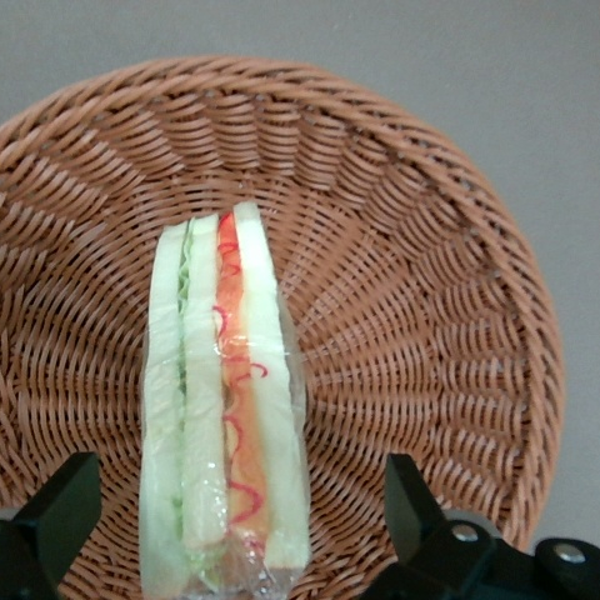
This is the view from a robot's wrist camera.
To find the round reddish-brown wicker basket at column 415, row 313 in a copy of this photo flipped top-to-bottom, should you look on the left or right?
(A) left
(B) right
(B) right

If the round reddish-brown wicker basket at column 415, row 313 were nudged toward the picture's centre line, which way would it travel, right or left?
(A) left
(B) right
(A) left

